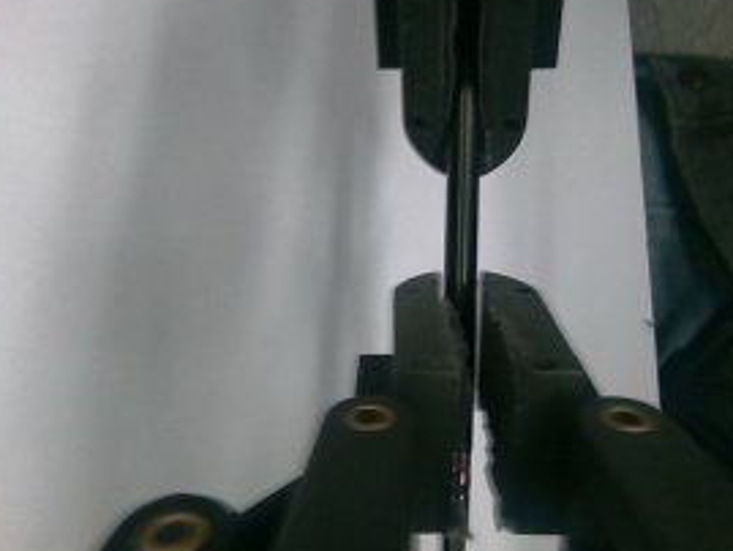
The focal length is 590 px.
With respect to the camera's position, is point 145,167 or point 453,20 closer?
point 453,20

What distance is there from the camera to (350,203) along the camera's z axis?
7.49 inches

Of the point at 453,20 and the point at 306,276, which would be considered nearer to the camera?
the point at 453,20

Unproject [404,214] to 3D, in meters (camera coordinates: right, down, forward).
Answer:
(0.012, -0.019, 0.189)

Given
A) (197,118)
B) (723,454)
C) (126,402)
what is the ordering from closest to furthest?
(126,402)
(197,118)
(723,454)

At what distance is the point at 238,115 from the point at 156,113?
27 millimetres

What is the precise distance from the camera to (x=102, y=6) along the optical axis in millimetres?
210

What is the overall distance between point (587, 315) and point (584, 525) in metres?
0.123

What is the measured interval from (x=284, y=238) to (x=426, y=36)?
110mm

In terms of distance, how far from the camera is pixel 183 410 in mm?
176

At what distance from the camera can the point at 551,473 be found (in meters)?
0.073

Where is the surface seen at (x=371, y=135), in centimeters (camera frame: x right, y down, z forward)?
(0.2, -4.6, 19.6)

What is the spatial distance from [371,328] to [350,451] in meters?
0.117

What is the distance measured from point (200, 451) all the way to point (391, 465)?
12.7 centimetres

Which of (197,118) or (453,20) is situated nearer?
(453,20)

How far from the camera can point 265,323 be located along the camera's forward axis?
182 mm

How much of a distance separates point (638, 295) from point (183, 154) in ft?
0.498

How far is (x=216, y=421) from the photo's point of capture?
17.5 centimetres

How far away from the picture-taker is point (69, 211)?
192mm

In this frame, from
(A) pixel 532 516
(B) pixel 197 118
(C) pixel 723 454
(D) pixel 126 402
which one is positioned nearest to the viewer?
(A) pixel 532 516

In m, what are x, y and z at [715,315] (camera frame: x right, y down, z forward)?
(0.176, 0.020, 0.285)

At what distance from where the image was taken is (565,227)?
186 mm

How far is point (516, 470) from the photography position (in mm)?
74
